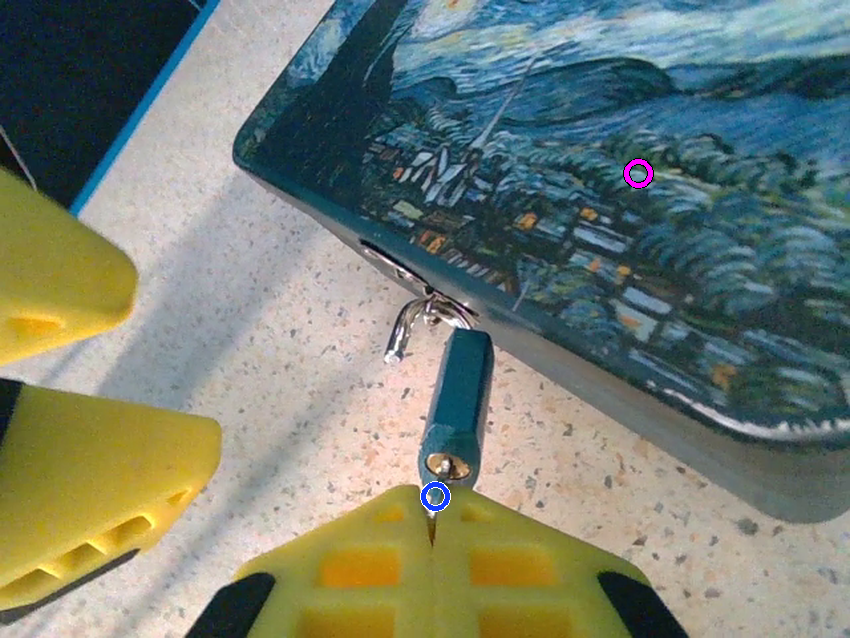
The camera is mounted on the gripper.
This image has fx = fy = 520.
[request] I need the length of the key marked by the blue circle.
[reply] Around 1.2 inches
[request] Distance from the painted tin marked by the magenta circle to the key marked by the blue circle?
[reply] Around 2.4 inches
